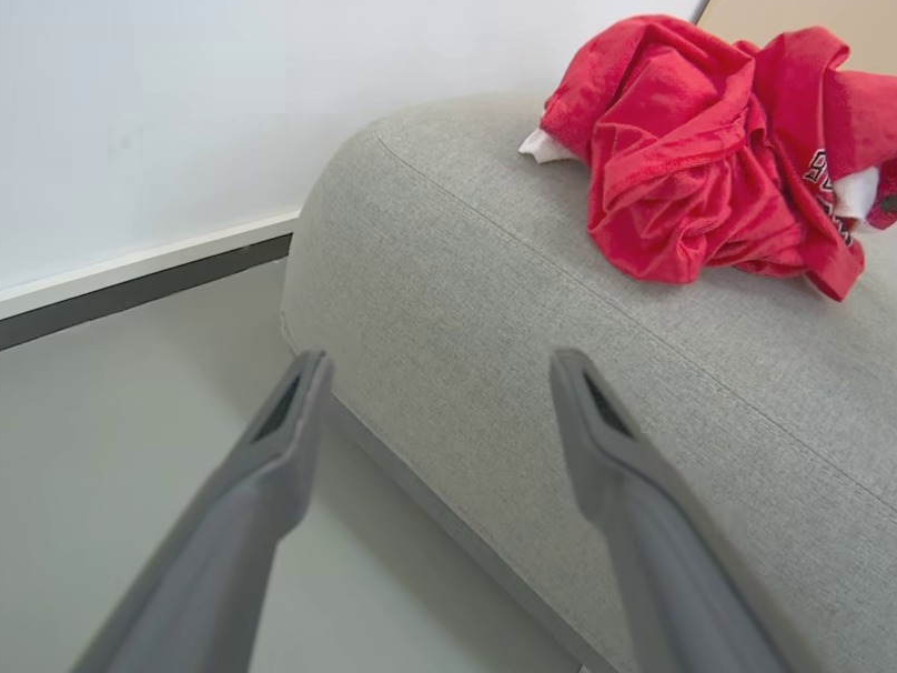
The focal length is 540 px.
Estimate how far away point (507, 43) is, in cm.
85.8
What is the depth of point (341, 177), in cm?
41.7
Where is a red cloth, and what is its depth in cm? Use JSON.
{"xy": [716, 129], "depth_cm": 29.6}
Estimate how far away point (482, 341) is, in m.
0.359
